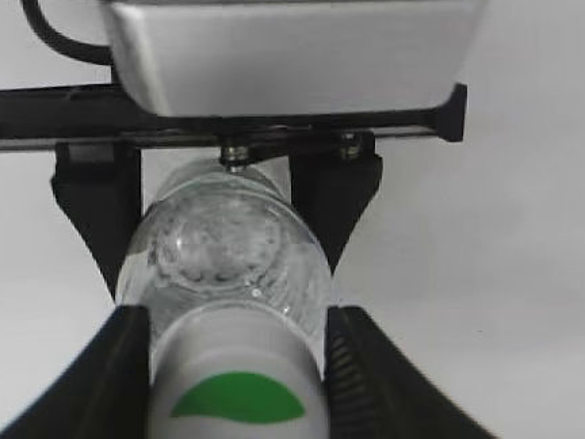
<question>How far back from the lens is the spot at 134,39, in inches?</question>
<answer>4.6 inches</answer>
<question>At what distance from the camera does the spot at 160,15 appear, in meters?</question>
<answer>0.116 meters</answer>
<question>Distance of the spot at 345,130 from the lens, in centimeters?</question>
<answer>20.8 centimeters</answer>
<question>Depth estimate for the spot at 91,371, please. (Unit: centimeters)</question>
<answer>9.1 centimeters</answer>
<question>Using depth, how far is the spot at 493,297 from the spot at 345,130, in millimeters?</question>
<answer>126 millimeters</answer>
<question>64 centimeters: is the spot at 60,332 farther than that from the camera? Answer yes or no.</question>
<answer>No</answer>
